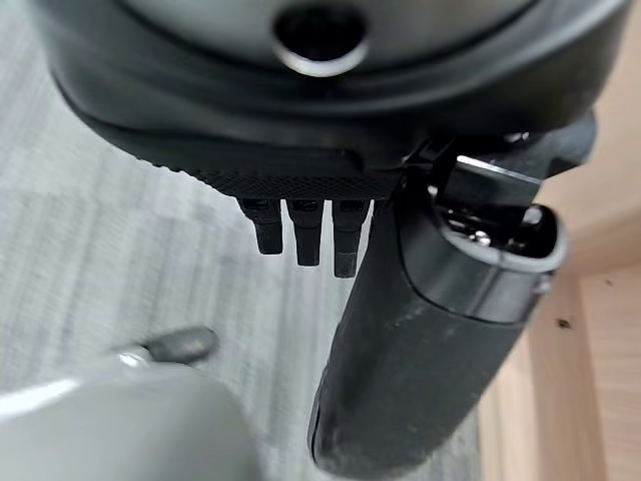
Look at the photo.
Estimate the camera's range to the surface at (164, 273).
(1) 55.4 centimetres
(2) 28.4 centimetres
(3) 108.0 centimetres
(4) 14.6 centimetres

1

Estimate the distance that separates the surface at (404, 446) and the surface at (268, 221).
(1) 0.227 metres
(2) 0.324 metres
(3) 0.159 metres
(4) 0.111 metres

4

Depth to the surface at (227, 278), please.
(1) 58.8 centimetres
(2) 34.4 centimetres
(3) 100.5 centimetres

1

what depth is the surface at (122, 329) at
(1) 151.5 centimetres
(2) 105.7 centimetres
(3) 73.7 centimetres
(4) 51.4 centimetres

4

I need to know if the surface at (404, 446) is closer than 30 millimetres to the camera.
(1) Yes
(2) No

2

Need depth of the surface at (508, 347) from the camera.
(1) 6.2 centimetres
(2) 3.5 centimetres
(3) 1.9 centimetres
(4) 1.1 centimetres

1

